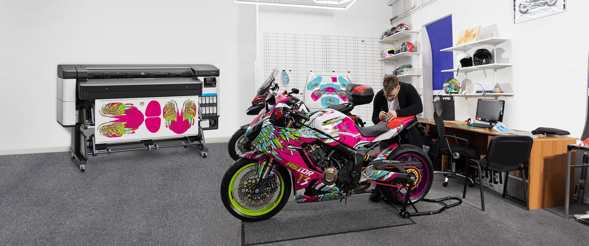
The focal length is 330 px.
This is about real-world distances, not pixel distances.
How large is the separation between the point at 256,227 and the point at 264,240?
213mm

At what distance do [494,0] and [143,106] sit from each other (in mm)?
4681

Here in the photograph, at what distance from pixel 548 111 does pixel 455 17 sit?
1846mm

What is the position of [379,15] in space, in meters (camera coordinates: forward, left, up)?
(6.21, -1.59, 2.01)

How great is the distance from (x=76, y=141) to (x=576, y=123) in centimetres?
583

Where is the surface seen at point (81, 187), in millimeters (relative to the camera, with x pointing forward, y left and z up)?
(3479, 2223, -676)

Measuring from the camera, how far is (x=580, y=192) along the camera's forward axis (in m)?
2.96

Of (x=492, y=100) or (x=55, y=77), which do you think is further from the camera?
(x=55, y=77)

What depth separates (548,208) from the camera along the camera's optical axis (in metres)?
2.85

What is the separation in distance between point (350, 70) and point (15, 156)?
5471 mm

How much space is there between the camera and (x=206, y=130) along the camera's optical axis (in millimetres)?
5973

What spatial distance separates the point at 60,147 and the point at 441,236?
5.66 metres

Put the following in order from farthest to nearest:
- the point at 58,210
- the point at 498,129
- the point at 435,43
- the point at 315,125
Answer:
the point at 435,43, the point at 498,129, the point at 58,210, the point at 315,125

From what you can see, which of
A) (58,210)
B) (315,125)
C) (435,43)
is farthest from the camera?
(435,43)

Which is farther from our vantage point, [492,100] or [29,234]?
[492,100]

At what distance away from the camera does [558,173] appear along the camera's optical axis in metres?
2.89

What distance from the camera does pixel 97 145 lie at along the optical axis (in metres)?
4.77

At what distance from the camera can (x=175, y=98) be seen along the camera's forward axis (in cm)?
474

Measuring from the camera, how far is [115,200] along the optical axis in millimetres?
3078

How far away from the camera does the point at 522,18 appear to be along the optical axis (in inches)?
142

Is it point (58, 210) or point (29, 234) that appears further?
point (58, 210)

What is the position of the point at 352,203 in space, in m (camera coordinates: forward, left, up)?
(2.92, -0.51, -0.71)

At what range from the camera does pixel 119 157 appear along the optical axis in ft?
15.7
